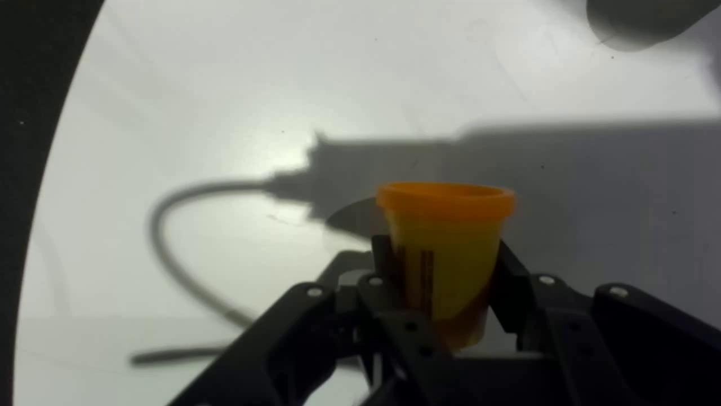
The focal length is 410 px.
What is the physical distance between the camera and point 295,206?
0.20 metres

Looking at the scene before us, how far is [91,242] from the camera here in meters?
0.20

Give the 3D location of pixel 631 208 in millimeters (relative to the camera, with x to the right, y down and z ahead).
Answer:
(129, 1, 197)

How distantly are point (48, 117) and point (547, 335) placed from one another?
8.77 inches

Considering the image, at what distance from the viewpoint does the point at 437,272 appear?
137 millimetres

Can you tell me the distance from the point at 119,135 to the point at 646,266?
0.26m

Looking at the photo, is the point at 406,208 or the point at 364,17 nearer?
the point at 406,208

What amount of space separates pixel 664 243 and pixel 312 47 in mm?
191

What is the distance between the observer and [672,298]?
0.20 meters

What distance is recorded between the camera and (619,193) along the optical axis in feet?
0.65

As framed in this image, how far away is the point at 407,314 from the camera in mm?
102

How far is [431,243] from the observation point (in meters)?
0.14

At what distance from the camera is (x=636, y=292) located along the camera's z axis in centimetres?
11.8

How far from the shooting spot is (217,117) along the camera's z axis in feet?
0.63

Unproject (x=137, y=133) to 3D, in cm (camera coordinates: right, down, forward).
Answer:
(-10.5, -3.3, 19.2)

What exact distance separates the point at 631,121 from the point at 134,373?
0.27 meters

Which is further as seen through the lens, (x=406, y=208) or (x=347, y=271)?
(x=347, y=271)

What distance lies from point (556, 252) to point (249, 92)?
0.536ft

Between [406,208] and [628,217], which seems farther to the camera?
[628,217]

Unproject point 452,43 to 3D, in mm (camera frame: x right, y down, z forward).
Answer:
(42, -75, 191)

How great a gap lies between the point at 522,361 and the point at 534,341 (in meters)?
0.02
